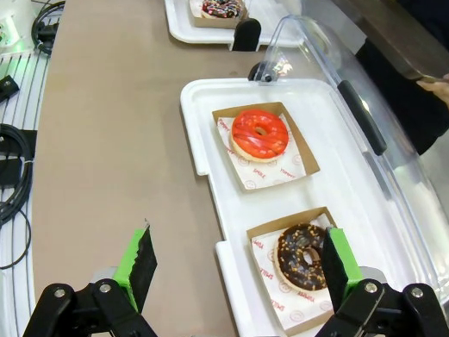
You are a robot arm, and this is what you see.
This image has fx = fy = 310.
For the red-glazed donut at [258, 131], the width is 3.5 inches.
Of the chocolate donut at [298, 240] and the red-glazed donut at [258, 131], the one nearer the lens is the chocolate donut.
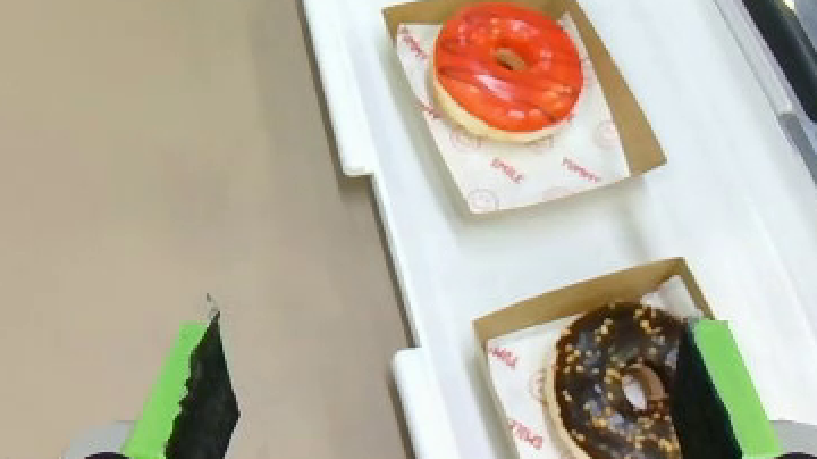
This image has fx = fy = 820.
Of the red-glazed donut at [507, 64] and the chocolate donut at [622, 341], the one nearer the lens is the chocolate donut.
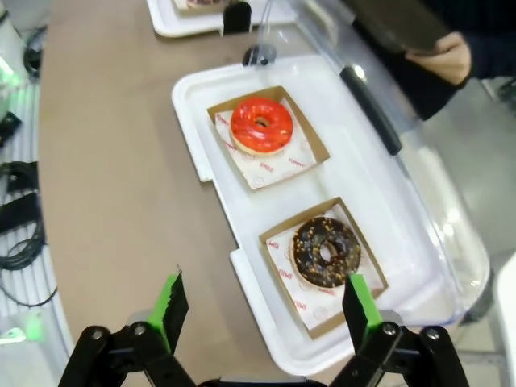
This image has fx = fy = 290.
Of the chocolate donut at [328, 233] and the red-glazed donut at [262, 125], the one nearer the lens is the chocolate donut.
